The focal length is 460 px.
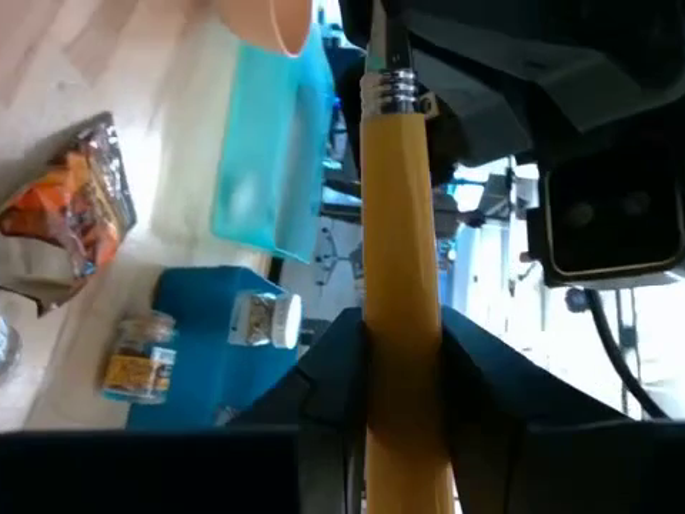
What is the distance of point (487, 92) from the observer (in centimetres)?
12.4

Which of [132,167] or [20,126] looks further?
[132,167]

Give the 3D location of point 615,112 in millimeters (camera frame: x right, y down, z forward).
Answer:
(72, -38, 118)

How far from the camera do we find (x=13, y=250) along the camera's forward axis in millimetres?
212

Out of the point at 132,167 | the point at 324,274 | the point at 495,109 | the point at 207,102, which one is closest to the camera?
the point at 495,109

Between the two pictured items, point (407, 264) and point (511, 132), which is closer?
point (407, 264)

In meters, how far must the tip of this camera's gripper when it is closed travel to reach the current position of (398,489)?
0.036

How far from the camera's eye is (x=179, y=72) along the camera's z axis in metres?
0.370

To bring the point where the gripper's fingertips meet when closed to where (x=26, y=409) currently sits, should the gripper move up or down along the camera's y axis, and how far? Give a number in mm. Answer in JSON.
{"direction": "down", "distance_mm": 64}

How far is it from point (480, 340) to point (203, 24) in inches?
16.06

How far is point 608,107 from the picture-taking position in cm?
11.8

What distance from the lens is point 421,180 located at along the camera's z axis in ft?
0.295

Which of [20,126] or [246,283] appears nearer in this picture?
[20,126]

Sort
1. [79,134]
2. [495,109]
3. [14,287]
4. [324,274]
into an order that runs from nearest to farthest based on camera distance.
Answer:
[495,109], [14,287], [79,134], [324,274]

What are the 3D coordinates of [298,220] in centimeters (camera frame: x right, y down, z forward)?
(-5.7, -4.9, 63.1)

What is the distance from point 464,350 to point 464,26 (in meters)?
0.065

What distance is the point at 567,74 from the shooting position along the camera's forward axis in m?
0.114

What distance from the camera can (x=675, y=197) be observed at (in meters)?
0.142

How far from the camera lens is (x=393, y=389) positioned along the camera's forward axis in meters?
0.084

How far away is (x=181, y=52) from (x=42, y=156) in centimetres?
16.8

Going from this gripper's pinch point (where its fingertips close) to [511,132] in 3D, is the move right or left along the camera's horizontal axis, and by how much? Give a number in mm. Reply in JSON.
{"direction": "right", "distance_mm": 35}

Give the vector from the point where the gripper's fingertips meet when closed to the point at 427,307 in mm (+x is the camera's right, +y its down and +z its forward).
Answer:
(0, -8, -22)

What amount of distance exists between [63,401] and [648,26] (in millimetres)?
331

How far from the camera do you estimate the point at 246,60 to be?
18.35 inches

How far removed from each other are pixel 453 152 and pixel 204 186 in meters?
0.328

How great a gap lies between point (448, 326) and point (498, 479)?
32mm

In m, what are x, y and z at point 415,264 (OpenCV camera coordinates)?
(0.014, 0.001, 0.087)
